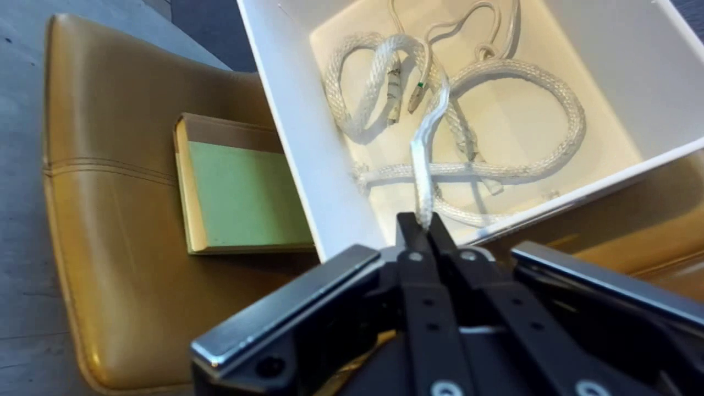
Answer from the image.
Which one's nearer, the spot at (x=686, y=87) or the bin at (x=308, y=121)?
The spot at (x=686, y=87)
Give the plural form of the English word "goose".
The plural of "goose" is "geese".
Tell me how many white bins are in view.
One bin.
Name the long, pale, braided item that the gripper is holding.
It is a rope.
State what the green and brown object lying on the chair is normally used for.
It is normally used for reading.
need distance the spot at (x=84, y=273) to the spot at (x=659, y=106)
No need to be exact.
Approximately 463 mm
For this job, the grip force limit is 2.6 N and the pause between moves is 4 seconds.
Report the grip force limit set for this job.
The grip force limit is 2.6 N.
